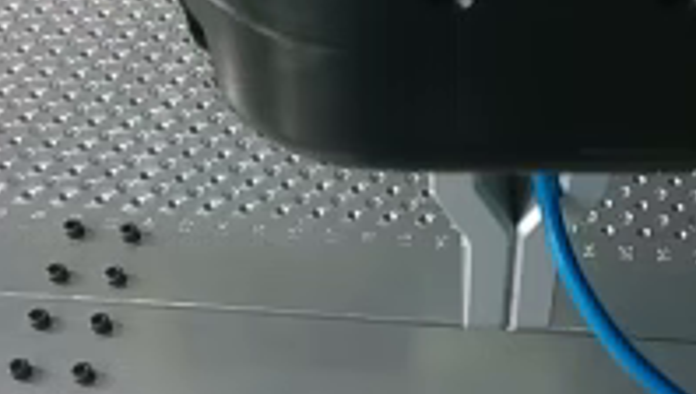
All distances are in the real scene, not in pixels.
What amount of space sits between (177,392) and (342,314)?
0.295 feet

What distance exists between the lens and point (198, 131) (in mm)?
639

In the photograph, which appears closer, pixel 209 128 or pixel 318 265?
pixel 318 265

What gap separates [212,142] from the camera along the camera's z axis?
0.63 m

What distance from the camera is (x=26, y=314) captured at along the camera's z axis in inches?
21.68

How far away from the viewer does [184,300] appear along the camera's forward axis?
55.3 cm

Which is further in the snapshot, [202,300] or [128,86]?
[128,86]

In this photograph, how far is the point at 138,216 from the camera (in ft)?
1.95

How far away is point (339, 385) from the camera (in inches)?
20.25

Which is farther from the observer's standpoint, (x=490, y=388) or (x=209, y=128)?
(x=209, y=128)

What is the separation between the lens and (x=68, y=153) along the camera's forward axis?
63.0 centimetres

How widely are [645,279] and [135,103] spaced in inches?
12.53

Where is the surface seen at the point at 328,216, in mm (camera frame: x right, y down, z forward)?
(-11, 11, 590)

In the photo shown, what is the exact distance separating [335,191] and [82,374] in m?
0.17

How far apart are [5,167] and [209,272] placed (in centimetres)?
14.6

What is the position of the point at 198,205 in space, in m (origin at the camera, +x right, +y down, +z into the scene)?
(-0.082, 0.005, 0.598)

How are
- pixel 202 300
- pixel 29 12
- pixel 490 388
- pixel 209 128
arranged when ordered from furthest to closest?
pixel 29 12
pixel 209 128
pixel 202 300
pixel 490 388

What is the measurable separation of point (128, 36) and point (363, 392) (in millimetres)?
310

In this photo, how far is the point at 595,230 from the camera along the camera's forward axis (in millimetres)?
576

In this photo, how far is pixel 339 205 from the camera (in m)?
0.59

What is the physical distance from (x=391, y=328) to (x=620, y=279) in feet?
0.41

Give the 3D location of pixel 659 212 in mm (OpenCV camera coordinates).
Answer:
(173, 9, 583)

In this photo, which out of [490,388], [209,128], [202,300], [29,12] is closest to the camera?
[490,388]
